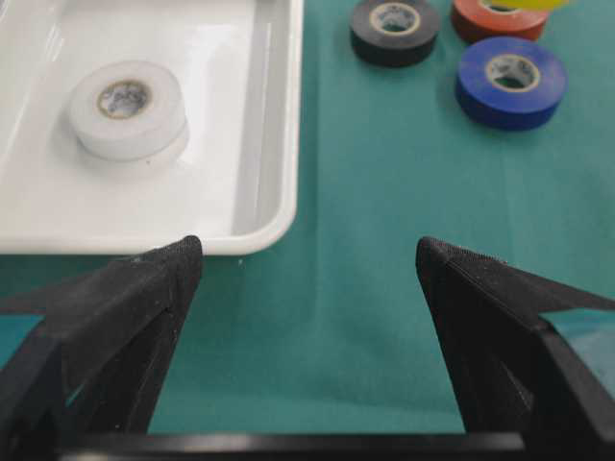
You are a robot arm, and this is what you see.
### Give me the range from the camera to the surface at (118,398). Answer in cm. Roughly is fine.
Roughly 13 centimetres.

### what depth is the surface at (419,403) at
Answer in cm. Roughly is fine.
32 centimetres or so.

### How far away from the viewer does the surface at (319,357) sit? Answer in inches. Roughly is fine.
13 inches, roughly.

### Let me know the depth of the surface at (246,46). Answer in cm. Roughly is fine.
Somewhere near 47 centimetres.

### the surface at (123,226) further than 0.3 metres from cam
yep

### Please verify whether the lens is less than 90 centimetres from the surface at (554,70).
yep

